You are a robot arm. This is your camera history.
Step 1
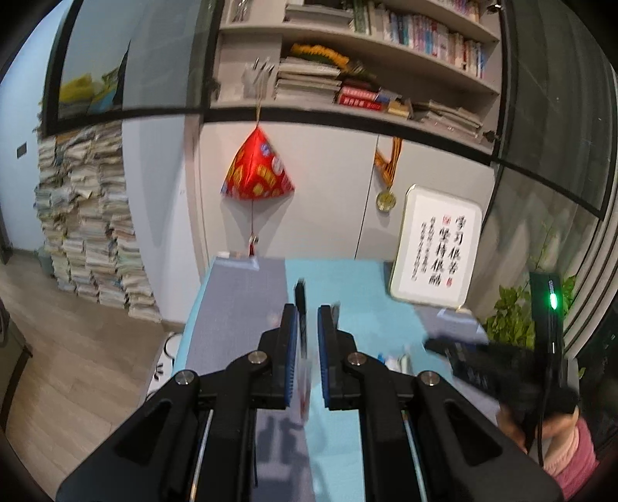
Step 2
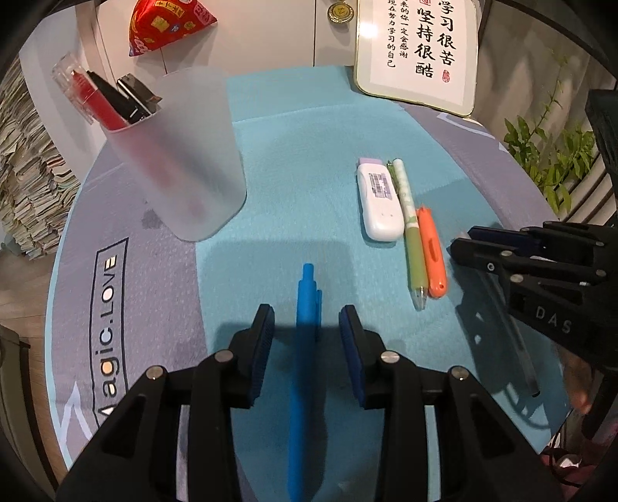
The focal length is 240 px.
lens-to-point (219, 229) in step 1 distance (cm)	72.6
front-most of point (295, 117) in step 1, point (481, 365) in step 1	point (481, 365) in step 1
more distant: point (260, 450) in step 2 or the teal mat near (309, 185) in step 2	teal mat near (309, 185) in step 2
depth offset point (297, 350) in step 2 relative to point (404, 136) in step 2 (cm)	-10.7
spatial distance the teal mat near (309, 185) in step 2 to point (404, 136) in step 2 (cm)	13.1
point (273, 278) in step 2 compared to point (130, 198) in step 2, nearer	point (273, 278) in step 2
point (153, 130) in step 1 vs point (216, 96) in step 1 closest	point (153, 130) in step 1
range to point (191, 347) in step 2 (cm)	11.3
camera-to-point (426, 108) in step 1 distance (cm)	68.7
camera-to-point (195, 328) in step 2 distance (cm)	11.8
